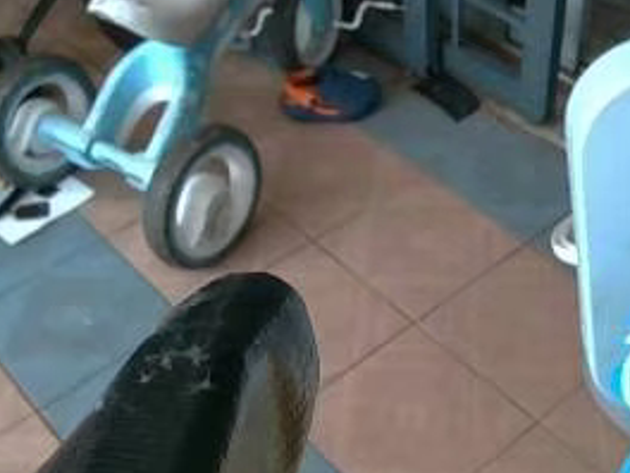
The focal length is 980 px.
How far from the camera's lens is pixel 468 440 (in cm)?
93.6

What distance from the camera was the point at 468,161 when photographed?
1187mm

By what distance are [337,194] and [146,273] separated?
0.238 metres

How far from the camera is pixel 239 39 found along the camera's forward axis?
1346mm

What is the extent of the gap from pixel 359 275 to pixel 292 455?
3.223ft

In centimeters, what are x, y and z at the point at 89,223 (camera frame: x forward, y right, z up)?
(118.1, -26.1, 1.4)

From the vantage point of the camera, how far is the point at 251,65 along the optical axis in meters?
1.344

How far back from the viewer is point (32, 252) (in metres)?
1.155

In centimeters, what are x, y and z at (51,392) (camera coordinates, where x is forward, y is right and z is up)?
(102.9, -26.8, -16.2)

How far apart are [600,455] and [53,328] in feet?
1.941

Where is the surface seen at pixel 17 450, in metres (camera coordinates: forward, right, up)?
(0.991, -0.290, -0.212)

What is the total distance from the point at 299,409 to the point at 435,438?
34.19 inches

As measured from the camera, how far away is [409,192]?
1158 mm

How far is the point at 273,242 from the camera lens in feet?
3.681

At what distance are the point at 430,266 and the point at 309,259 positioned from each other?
0.137m

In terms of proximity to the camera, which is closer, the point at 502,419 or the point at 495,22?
the point at 502,419

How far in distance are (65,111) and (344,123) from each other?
0.337 m

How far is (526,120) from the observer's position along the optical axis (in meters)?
1.229

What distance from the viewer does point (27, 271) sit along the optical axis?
1139 mm
